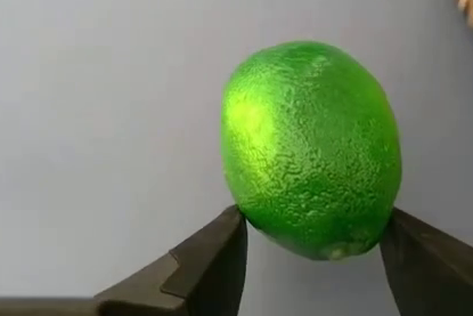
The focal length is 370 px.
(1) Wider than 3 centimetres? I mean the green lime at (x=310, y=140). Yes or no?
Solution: Yes
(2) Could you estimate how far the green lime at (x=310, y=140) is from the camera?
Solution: 8.1 centimetres
